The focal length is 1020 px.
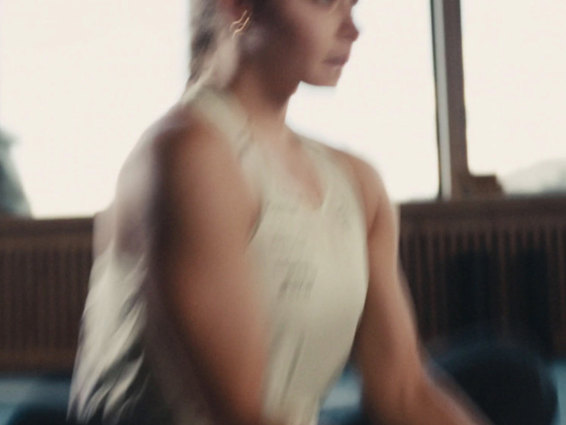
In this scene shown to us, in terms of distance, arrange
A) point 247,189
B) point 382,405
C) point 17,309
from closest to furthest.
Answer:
1. point 247,189
2. point 382,405
3. point 17,309

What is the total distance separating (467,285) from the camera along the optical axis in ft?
13.4

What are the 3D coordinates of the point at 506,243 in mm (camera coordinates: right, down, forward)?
(915, 128, 4186)

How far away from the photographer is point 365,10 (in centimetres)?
451

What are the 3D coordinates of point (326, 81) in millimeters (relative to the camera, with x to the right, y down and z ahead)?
(41, -123, 959)

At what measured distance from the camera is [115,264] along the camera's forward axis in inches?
35.9

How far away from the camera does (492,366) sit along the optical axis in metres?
1.08

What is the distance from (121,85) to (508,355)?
12.4 ft

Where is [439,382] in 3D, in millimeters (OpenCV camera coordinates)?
(165, 178, 1080)

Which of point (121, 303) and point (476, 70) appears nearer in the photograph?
point (121, 303)

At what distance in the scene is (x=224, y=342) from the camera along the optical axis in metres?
0.81

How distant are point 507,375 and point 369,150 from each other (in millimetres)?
3541

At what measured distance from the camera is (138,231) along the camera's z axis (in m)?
0.86

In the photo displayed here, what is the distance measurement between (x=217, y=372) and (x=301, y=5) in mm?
337

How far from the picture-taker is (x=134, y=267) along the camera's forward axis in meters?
0.88

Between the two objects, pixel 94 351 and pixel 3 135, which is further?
pixel 3 135

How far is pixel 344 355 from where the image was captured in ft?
3.46

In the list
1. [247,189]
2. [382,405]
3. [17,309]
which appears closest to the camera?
[247,189]

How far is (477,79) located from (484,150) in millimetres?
313

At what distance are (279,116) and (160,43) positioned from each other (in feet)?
12.3

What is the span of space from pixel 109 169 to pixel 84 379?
12.5 ft

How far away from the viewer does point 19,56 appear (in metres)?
4.72

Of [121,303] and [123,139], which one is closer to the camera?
[121,303]
